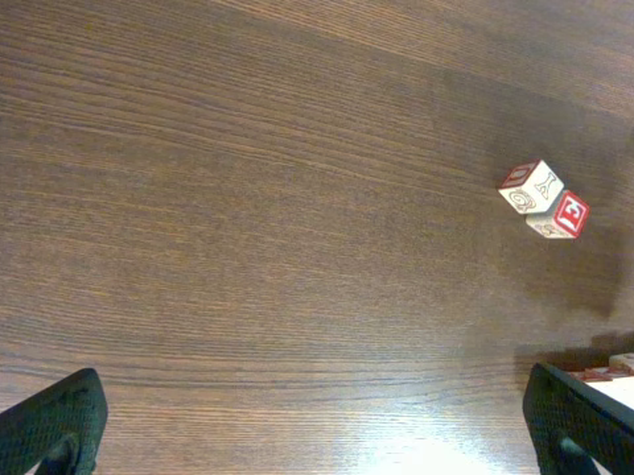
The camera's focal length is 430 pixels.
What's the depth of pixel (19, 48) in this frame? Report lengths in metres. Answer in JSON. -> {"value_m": 0.264}
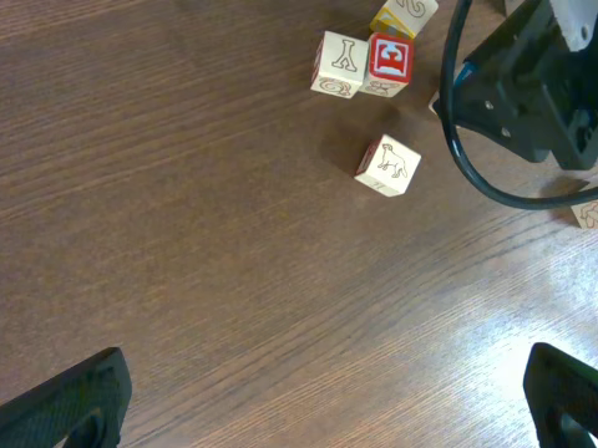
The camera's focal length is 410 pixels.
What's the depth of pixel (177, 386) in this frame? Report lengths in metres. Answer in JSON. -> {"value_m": 0.270}
